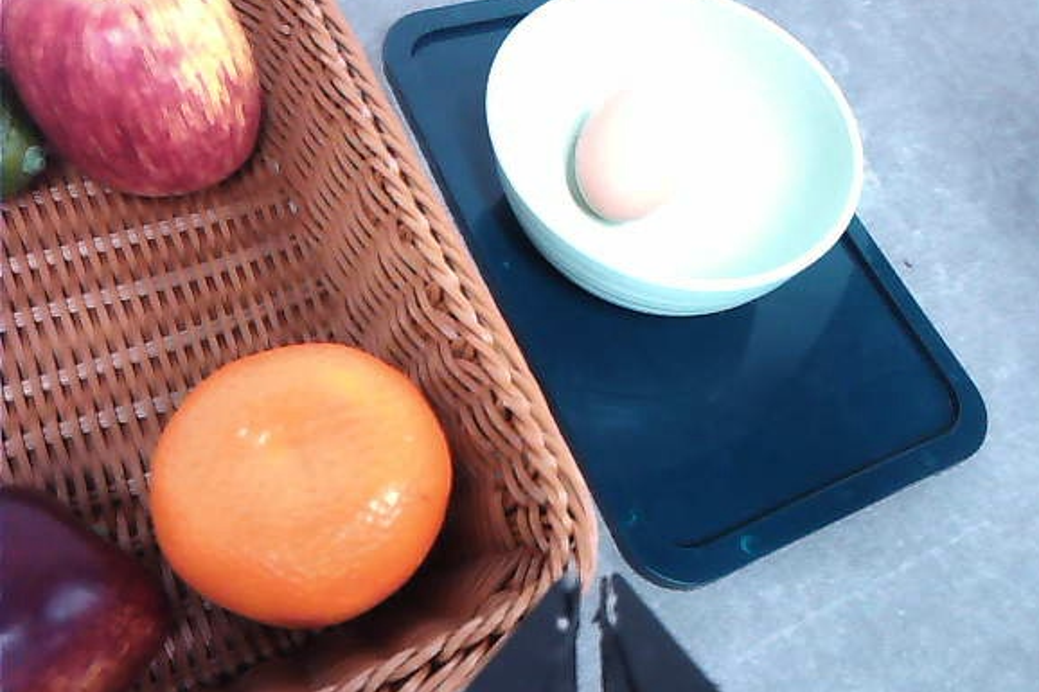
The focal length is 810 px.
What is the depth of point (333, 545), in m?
0.200
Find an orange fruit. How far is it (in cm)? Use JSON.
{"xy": [301, 468], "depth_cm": 20.1}
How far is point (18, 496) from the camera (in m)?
0.194
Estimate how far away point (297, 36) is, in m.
0.280
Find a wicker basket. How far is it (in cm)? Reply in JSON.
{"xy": [329, 243], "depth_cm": 28.5}
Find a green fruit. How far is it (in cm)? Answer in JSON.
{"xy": [22, 146], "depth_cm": 25.7}
